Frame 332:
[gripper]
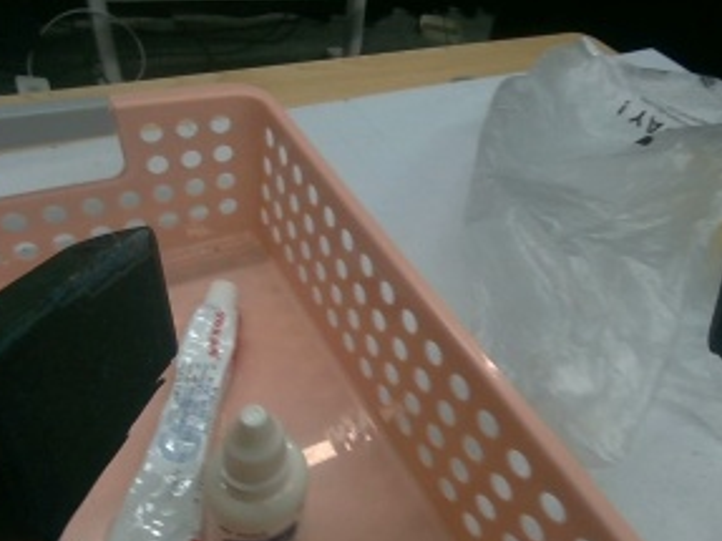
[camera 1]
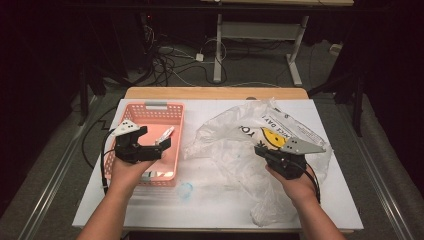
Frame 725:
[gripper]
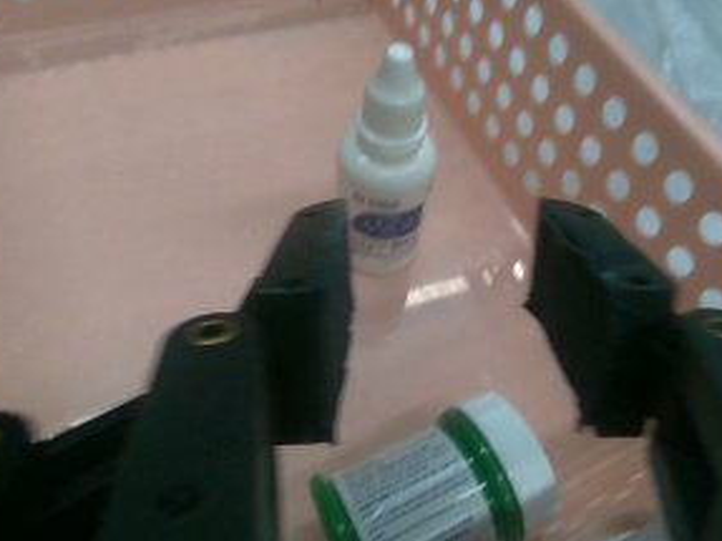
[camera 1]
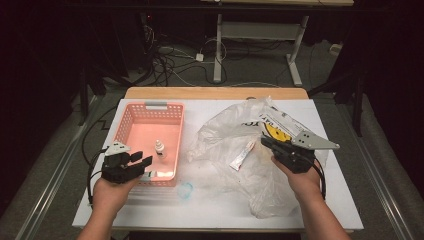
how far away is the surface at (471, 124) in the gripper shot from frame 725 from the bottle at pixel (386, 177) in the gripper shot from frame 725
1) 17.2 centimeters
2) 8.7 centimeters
2
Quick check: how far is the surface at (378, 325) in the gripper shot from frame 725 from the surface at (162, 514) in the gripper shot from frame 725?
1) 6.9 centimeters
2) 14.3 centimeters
2
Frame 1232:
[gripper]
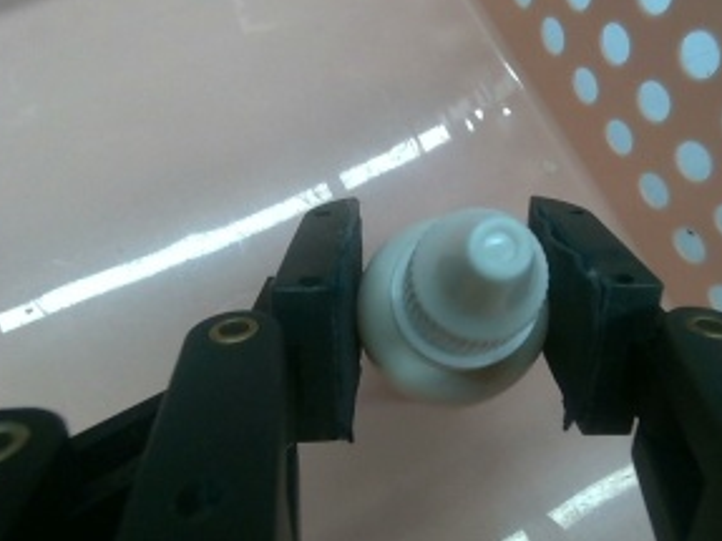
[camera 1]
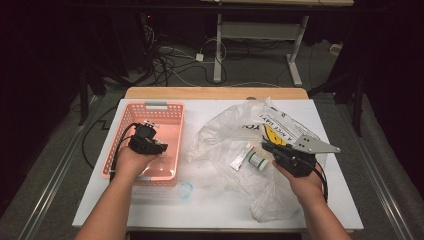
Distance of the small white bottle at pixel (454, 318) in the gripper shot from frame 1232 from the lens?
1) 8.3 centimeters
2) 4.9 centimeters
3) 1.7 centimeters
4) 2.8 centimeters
1
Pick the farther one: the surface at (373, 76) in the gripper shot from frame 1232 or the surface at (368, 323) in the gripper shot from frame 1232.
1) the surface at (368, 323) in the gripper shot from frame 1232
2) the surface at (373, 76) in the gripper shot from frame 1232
2
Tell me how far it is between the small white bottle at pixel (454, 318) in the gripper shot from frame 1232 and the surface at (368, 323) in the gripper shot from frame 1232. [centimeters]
1.8 centimeters.
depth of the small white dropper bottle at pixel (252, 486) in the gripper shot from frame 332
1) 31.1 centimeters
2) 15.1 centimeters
2
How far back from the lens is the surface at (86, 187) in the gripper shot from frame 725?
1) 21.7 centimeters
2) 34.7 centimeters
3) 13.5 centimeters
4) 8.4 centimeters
1
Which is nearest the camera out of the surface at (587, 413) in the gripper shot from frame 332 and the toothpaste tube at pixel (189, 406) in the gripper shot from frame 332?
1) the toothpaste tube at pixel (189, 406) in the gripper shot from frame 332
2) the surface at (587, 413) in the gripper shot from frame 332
1
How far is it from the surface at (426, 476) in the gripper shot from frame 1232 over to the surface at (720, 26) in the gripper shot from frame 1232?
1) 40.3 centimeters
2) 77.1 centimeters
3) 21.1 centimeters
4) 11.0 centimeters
4
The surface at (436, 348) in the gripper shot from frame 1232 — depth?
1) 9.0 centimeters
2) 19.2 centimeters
1
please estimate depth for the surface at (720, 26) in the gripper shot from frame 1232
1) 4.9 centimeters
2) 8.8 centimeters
2
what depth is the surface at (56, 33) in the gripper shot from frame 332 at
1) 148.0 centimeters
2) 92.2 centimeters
1
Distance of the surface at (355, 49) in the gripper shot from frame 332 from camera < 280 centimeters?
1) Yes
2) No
1
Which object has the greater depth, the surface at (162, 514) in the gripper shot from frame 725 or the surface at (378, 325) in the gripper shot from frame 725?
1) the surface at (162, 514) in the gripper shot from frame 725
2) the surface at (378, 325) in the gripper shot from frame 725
2
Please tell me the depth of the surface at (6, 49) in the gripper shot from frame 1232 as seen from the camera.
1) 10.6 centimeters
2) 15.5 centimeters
2
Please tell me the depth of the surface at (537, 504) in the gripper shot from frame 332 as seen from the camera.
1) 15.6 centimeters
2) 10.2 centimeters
1
